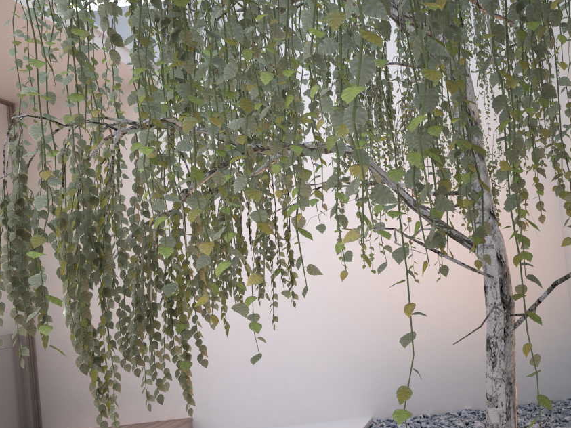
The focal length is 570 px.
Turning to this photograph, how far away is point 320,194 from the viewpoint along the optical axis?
127 centimetres

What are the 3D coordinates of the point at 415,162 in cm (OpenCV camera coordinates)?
(18, -7, 81)

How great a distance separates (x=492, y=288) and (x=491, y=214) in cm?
22

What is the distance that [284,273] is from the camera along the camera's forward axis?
199 cm

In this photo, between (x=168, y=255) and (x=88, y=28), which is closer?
(x=168, y=255)

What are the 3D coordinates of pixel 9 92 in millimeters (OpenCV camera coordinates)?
(-1865, -830, 4913)

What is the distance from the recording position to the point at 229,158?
4.99 feet

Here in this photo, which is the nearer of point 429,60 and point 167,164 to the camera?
point 429,60

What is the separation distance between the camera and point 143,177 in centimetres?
130

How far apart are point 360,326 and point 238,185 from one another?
3.32 meters

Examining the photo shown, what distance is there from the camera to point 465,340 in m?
3.80

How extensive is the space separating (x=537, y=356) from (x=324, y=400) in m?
3.38

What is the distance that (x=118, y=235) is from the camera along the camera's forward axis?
4.75ft

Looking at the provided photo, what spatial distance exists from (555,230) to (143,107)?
3023 millimetres

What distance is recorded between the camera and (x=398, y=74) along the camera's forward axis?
416 cm

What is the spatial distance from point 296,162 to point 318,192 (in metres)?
3.10

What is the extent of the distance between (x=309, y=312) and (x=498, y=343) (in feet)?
9.00

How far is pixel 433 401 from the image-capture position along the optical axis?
12.6ft

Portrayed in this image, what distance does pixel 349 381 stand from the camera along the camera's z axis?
405 cm

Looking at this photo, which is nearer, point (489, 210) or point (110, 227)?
point (110, 227)

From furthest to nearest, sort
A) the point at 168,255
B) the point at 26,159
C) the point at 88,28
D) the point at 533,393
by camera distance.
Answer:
the point at 26,159 → the point at 533,393 → the point at 88,28 → the point at 168,255

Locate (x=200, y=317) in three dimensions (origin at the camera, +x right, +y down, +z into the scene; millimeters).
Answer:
(-584, 763, 4480)

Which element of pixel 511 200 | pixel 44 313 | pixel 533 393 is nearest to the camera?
pixel 511 200
